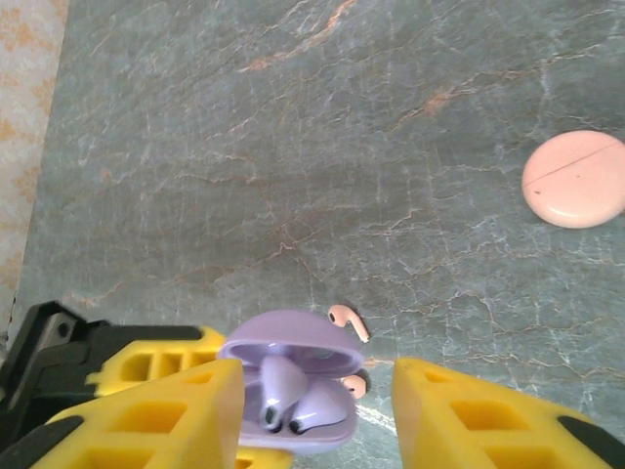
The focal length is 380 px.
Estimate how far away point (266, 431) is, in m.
0.115
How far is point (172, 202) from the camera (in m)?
0.378
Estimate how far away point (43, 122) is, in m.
0.599
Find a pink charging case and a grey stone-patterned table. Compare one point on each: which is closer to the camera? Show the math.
Pink charging case: at (576, 181), depth ≈ 18.7 cm
Grey stone-patterned table: at (293, 117), depth ≈ 30.8 cm
Comparison: 18.7 < 30.8
Closer: pink charging case
